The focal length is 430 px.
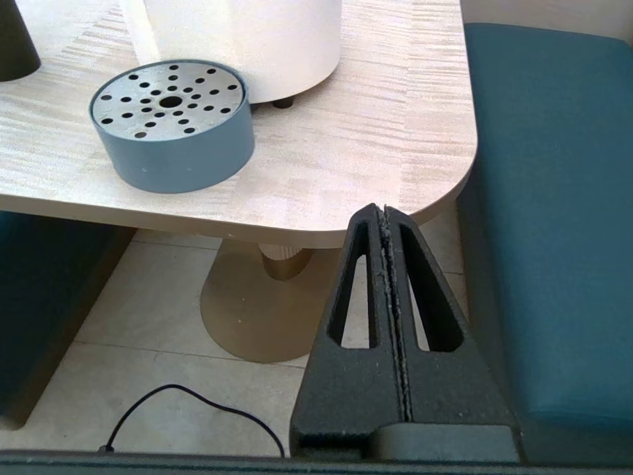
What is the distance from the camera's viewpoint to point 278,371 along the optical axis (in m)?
1.008

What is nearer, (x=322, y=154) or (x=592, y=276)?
(x=322, y=154)

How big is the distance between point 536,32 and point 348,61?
1.038 meters

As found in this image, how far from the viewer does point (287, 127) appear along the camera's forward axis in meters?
0.397

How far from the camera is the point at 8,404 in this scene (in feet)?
2.877

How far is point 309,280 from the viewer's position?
116.6 centimetres

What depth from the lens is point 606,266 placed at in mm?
653

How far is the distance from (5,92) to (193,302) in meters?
0.758

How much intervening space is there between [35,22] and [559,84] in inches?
42.32

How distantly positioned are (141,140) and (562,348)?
574mm

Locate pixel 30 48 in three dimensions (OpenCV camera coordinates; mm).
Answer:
(-298, -197, 458)

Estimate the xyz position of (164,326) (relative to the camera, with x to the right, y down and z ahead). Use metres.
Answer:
(-0.379, 0.223, 1.084)

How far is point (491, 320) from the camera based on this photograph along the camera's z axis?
2.310ft

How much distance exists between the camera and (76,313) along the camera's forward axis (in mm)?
1042

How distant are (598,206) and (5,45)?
2.913 feet

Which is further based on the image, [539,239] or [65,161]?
[539,239]

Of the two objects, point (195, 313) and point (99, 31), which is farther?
point (195, 313)

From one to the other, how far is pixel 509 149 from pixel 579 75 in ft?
1.360

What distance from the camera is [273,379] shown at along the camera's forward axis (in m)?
0.996

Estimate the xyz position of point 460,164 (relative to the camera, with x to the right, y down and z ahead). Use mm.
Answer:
(124, -63, 360)

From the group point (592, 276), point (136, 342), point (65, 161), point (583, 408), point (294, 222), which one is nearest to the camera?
point (294, 222)

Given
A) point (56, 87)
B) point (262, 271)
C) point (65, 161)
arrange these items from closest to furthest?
1. point (65, 161)
2. point (56, 87)
3. point (262, 271)

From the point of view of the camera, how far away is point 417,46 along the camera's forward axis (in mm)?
507
